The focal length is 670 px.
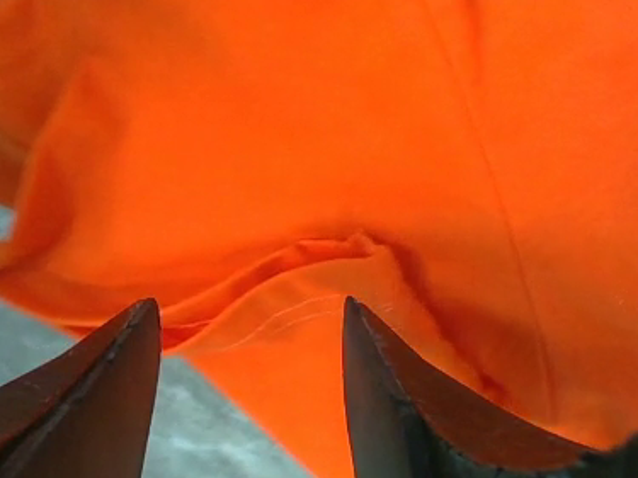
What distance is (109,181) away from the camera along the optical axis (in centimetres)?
20.5

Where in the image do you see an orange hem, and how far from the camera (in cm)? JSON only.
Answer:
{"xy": [531, 84], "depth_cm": 15.7}

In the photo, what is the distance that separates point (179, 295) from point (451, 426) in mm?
134

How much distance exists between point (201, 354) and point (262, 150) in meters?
0.071

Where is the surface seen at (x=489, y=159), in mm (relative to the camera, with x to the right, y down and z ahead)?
(41, -19, 165)

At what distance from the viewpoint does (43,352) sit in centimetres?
28.7

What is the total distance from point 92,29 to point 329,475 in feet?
0.536

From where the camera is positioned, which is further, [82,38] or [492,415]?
[82,38]

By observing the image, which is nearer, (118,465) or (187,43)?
(118,465)

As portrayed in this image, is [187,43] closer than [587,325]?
No

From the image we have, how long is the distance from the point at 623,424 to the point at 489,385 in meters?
0.033

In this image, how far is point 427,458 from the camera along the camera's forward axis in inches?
2.72

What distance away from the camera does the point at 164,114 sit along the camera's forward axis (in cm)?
20.0

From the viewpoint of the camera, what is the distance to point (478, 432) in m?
0.078

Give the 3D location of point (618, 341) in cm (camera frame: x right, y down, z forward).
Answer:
(7.0, 2.4, 16.2)

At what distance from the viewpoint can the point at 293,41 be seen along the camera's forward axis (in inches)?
6.93

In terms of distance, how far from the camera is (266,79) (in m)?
0.184

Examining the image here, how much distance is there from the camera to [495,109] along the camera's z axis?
161 millimetres
